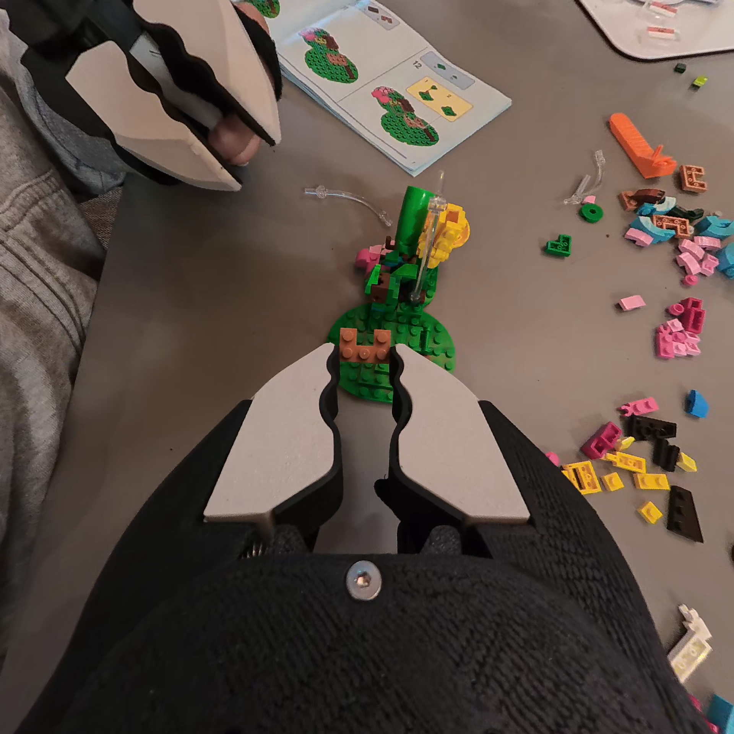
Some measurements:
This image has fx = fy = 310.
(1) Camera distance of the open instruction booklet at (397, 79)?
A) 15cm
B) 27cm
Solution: B)
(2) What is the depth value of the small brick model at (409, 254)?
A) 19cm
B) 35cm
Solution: A)
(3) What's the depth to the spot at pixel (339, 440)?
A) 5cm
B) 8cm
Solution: B)
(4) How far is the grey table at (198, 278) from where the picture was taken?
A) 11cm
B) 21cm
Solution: B)
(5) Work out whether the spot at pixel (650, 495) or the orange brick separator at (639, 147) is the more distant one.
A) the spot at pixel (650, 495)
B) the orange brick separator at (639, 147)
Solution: B)
